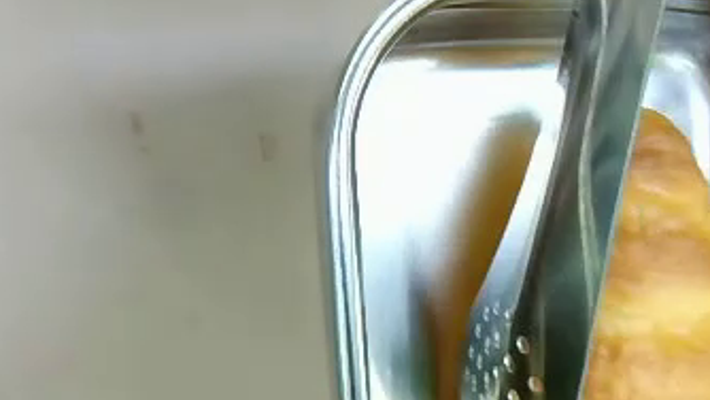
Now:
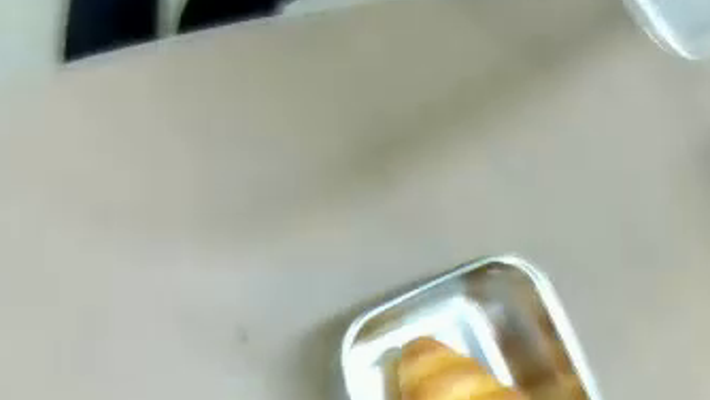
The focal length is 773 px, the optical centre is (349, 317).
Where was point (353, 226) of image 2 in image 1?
[315, 20]
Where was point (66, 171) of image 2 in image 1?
out of view
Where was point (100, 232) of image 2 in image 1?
out of view
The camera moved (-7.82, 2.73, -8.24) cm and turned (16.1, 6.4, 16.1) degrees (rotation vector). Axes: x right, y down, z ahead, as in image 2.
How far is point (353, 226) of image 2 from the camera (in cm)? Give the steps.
Match in image 1: (315, 20)
Lens distortion: too large to triangulate
Depth ≈ 42.9 cm
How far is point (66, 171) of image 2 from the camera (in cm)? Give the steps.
Match in image 1: out of view, so can't triangulate
Depth ≈ 37.6 cm
